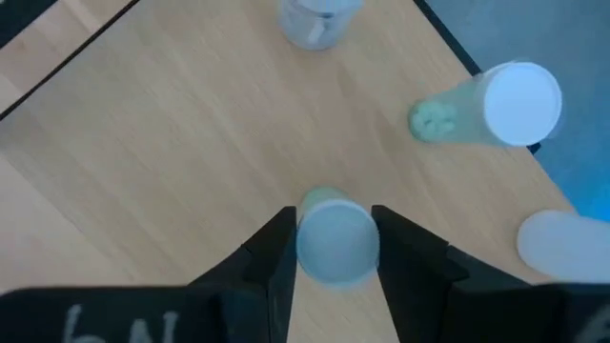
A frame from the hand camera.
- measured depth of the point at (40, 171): 14.3 centimetres
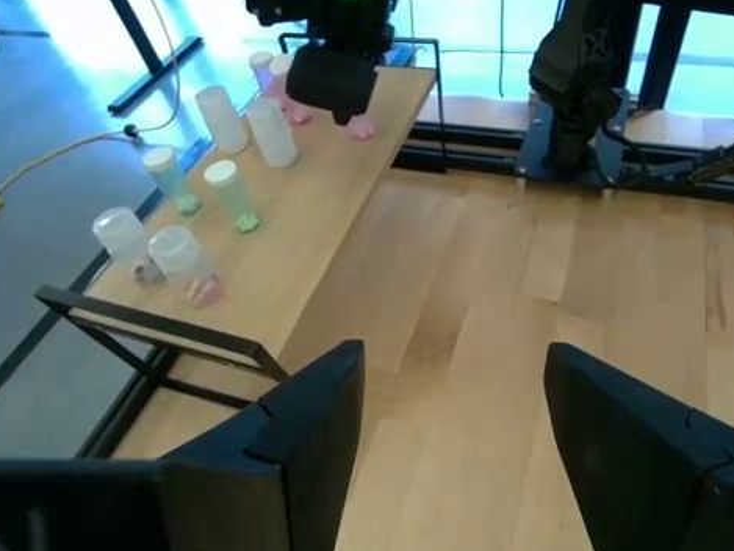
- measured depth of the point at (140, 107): 279.7 centimetres
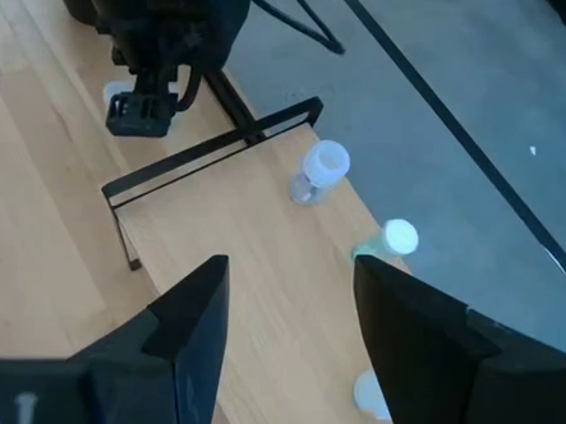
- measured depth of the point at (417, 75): 187.3 centimetres
